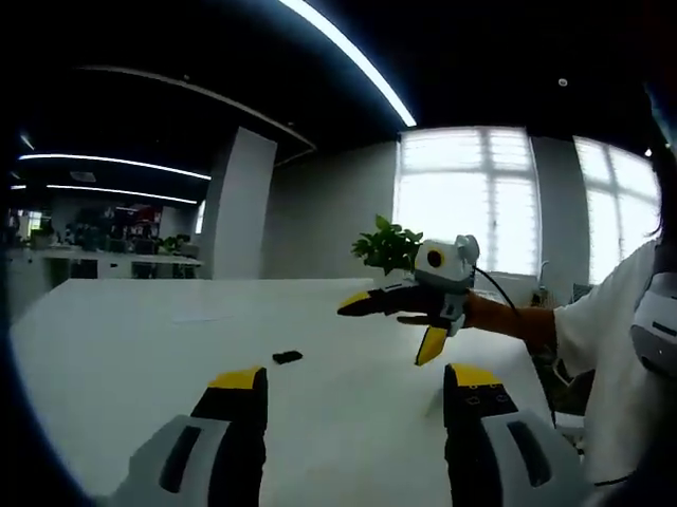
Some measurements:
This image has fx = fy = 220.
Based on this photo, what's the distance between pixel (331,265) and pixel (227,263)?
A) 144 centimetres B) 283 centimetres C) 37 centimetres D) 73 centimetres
A
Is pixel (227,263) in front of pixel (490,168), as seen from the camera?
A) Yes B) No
B
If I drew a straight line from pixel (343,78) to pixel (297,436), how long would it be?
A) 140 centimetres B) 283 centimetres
B
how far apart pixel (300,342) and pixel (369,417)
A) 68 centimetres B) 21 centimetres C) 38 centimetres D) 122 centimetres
B
